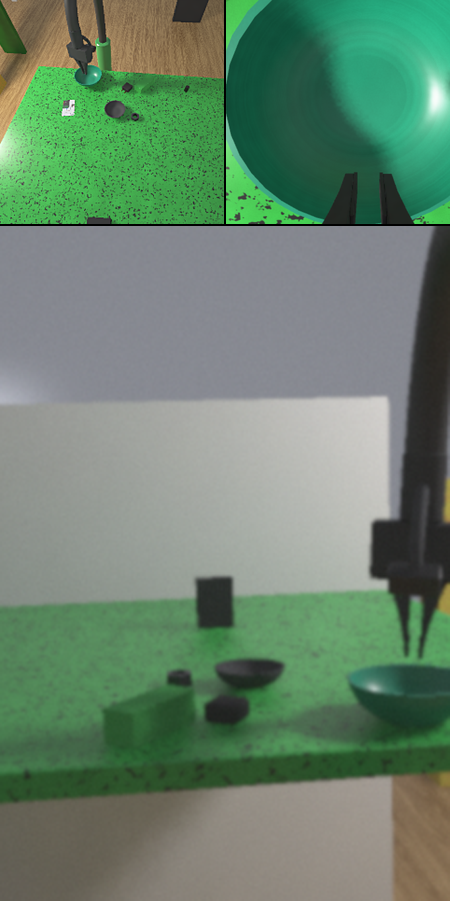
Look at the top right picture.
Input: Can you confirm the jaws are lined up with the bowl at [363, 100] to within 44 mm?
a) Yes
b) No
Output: a) Yes
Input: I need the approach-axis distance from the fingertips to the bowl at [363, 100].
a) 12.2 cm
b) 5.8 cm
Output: b) 5.8 cm
